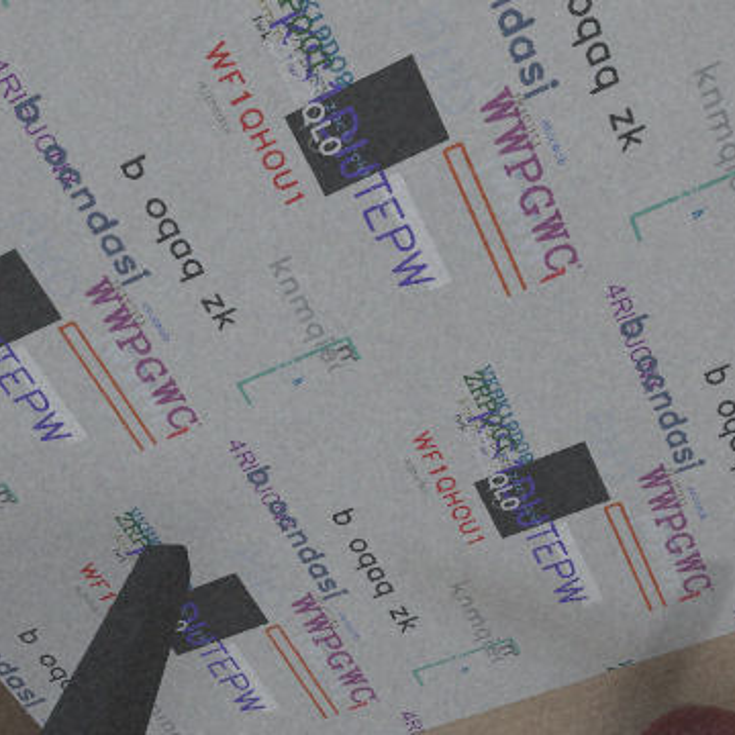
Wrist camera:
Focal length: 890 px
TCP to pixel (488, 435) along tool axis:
2.0 cm
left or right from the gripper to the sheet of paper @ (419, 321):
Left
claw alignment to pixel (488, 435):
Right 0.1 cm, then up 1.0 cm
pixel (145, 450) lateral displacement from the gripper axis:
Left 5.7 cm
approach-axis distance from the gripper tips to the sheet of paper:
2.3 cm
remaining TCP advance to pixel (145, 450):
2.0 cm
